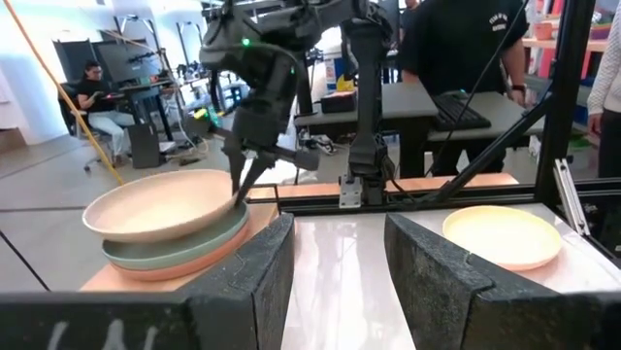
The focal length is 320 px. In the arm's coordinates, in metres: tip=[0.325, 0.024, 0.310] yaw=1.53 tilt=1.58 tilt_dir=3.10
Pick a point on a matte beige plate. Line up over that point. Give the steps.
Matte beige plate: at (159, 202)
Going straight down, the gripper lands: below the picture
Error right in the picture ~ -0.260 m
Error up in the picture ~ 0.336 m
Picture right, in the arm's axes = (cos(yaw), sin(yaw)) = (cos(1.53), sin(1.53)) = (0.041, 0.999)
Picture up, in the arm's axes = (-sin(yaw), cos(yaw)) = (-0.999, 0.041)
Move = error right * picture right + error up * picture up = -0.260 * (0.041, 0.999) + 0.336 * (-0.999, 0.041) = (-0.346, -0.246) m
Goal = tip + move = (0.325, 0.024) + (-0.346, -0.246) = (-0.021, -0.222) m
Distance to move = sqrt((-0.346)**2 + (-0.246)**2) = 0.425 m
Lined up before moving (within 0.02 m)? 0.425 >= 0.02, so no
